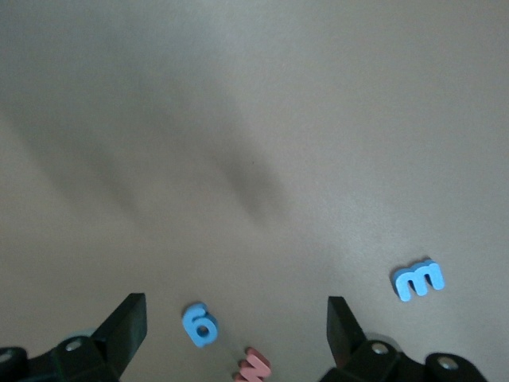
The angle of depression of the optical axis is 80°.
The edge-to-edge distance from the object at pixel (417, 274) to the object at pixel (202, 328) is 14 cm.
